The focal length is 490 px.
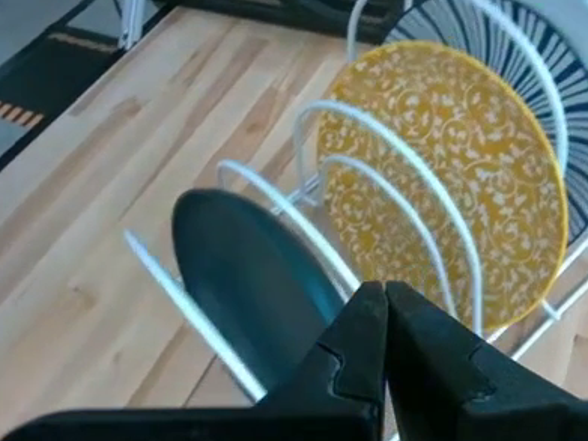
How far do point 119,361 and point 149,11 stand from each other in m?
0.532

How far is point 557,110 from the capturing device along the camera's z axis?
265 mm

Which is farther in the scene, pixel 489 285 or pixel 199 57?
pixel 199 57

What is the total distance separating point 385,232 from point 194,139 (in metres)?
0.294

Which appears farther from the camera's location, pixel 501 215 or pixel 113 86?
pixel 113 86

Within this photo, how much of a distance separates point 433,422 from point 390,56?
11.07 inches

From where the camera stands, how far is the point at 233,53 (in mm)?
659

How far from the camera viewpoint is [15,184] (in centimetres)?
58.6

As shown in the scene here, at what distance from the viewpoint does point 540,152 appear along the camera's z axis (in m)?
0.262

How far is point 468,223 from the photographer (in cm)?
30.2

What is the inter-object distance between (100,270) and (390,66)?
34.1 cm

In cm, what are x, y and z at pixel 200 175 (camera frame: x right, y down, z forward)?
(-9.8, -4.9, 54.3)

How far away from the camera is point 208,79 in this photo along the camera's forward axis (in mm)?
639

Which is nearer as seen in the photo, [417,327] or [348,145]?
[417,327]

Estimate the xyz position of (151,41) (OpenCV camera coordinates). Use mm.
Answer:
(-197, -250, 710)

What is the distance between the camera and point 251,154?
1.794 feet

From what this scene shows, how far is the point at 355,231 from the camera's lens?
1.314 feet

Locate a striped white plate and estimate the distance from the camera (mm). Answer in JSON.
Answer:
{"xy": [555, 45], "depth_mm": 262}
